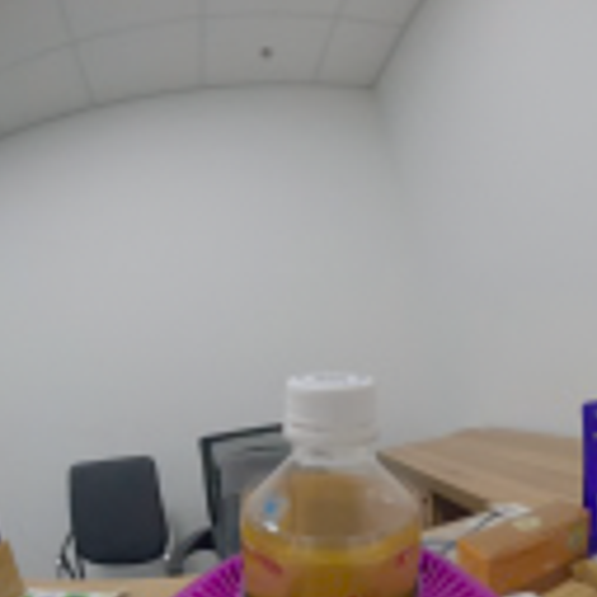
How far are the surface at (237, 495) and the surface at (519, 467) from each other, in mm? Roughly is fine. Leave out the unit.
755
What's the distance from my viewpoint to the surface at (199, 298), in mm? Roughly is fine. Leave out the unit.
1664
Is the surface at (340, 101) further away from the camera than the orange packet at pixel (524, 547)? Reply YES or NO.
YES.
Give the pixel coordinates of an office chair.
(119, 510)
